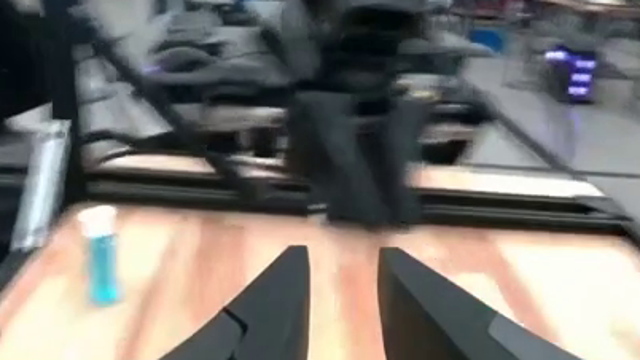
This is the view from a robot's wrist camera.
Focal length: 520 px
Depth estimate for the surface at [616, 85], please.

About 5.175m

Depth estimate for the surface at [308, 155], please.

About 0.292m

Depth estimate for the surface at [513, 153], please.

About 3.451m

